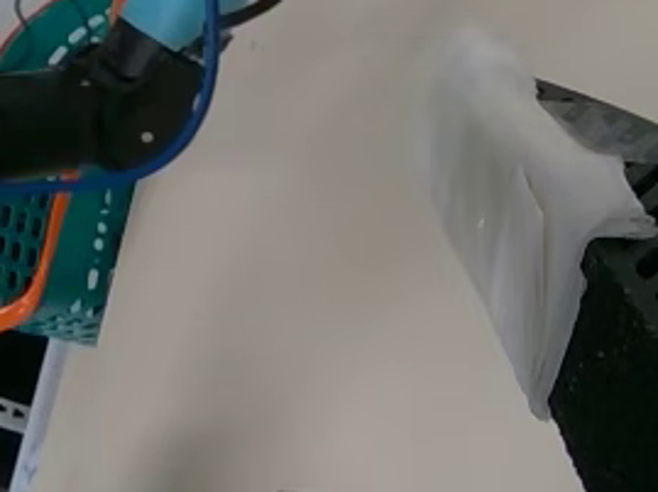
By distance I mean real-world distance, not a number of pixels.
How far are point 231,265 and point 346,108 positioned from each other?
0.136m

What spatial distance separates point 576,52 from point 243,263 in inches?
10.41

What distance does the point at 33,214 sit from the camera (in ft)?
3.266

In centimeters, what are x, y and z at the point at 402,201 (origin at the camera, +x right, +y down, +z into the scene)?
(4.2, -2.7, 57.4)

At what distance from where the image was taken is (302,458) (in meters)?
0.563

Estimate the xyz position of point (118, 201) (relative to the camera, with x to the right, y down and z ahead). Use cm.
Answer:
(-17.9, -3.7, 80.8)

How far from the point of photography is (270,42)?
73.8 centimetres

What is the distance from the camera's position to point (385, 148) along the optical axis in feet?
1.971

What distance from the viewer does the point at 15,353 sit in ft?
4.722

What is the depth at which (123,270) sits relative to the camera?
2.572 feet

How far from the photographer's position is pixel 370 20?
2.148 ft

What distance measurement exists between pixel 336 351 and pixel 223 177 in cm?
20.3

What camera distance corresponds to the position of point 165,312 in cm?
71.6

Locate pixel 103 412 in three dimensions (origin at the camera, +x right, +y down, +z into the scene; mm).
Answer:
(-170, 125, 730)

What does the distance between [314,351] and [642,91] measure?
0.769 ft

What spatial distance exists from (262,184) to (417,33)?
15.3cm

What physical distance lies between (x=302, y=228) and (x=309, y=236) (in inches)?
0.42

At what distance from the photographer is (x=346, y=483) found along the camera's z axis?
53.4cm
